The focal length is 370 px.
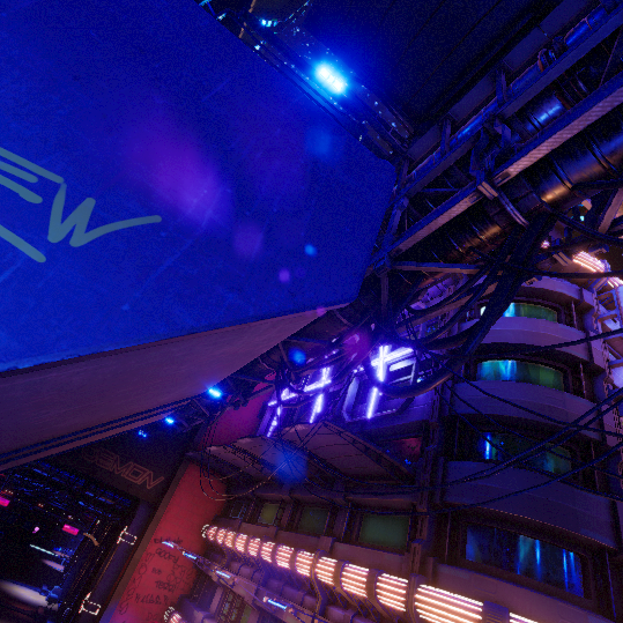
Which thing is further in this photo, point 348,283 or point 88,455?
point 88,455

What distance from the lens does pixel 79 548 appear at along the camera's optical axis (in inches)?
1836

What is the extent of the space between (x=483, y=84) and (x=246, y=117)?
23.5ft

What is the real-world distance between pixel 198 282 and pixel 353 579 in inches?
530

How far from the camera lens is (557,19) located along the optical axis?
737 centimetres

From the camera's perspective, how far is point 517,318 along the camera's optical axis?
48.9 feet

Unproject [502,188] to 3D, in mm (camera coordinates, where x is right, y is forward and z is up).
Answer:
(3163, 6123, 2051)

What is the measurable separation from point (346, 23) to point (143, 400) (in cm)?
988

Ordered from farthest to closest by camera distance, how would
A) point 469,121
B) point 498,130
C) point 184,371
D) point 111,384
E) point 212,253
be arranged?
point 469,121 → point 498,130 → point 184,371 → point 111,384 → point 212,253

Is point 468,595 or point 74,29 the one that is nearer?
point 74,29

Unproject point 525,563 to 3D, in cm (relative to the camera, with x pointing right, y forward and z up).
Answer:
(594, 1074, -699)

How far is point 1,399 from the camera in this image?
319 cm

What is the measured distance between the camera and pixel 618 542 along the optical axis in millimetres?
10474

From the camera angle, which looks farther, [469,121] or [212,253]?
[469,121]

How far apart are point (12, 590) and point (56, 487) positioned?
1349 centimetres

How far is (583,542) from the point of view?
417 inches

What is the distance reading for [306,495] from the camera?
62.1 ft

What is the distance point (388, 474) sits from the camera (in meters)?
13.4

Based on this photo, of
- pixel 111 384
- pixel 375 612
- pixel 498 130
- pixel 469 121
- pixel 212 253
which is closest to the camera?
pixel 212 253

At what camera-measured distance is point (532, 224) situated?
6.13 metres

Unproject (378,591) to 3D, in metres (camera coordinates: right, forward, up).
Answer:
(2.03, 11.75, -8.52)

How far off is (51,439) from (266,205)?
635 centimetres

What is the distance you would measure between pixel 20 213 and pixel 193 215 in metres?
1.33
